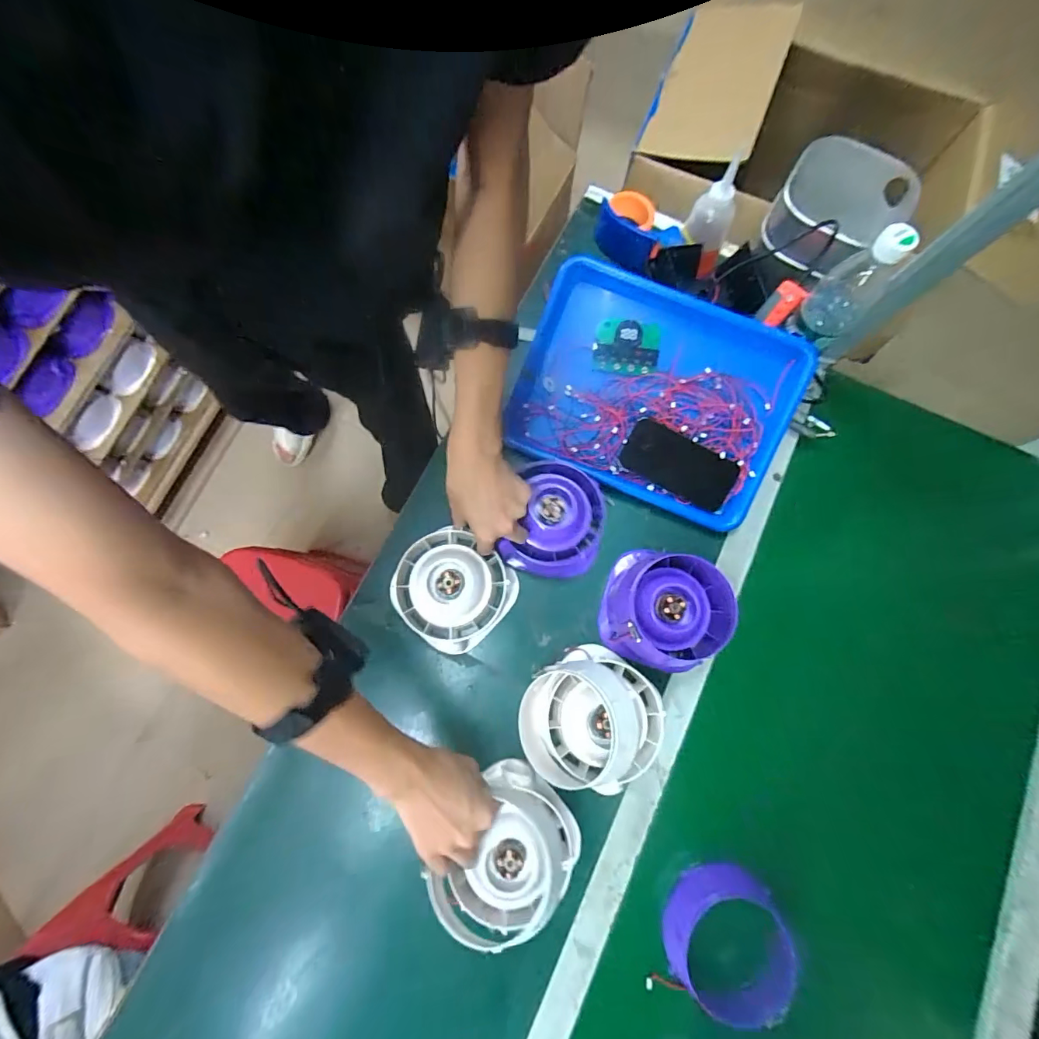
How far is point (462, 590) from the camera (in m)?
0.533
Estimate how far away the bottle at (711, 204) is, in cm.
61.9
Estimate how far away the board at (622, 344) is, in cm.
60.8
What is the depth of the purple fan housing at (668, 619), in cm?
54.1
